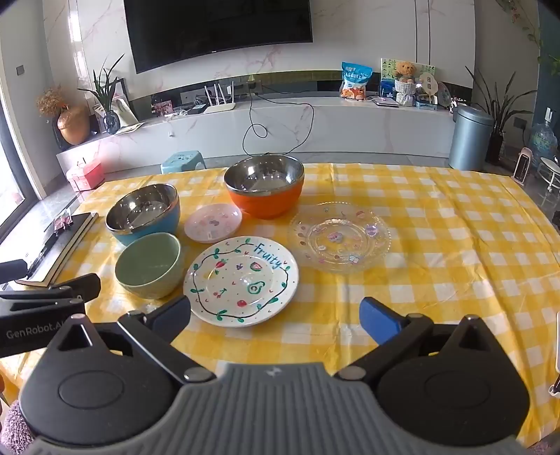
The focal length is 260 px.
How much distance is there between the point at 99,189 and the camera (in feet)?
1.977

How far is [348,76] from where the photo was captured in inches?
53.33

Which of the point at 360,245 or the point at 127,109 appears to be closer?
the point at 360,245

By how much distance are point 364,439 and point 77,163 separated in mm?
2206

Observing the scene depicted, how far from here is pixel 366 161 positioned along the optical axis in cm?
138.7

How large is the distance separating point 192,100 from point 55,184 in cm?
154.2

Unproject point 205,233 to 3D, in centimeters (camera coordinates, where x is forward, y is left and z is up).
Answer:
(39.9, 10.9, 0.5)

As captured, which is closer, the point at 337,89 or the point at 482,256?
the point at 482,256

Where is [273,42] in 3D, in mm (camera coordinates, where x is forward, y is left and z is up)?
(1219, 14, 1121)

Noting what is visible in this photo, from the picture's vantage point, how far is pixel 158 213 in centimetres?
39.3

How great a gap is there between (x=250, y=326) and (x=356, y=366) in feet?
0.745

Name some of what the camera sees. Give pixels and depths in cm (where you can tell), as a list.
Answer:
- small pink plate (214, 222): 41.8 cm
- clear glass plate (340, 236)
- orange steel-lined bowl (264, 186)
- blue steel-lined bowl (144, 214): 39.2 cm
- yellow checked tablecloth (455, 252): 31.9 cm
- green ceramic bowl (149, 264): 33.0 cm

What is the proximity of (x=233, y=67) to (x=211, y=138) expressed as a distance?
19.77 inches

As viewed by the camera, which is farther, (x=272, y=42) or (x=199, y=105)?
(x=199, y=105)

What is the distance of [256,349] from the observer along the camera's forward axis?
10.01 inches

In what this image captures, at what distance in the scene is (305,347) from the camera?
0.824 feet

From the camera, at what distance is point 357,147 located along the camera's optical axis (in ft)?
4.762

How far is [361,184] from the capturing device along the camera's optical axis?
1.546ft
